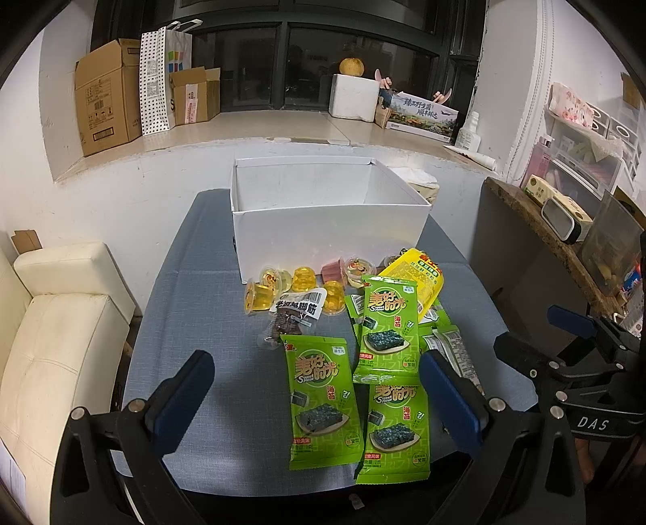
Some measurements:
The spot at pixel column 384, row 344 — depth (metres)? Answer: 0.271
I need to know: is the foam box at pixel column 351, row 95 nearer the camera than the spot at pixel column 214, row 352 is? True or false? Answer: False.
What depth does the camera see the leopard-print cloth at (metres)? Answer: Can't see any leopard-print cloth.
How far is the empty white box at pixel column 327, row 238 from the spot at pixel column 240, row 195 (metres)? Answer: 0.232
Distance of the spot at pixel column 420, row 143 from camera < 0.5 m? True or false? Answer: False.
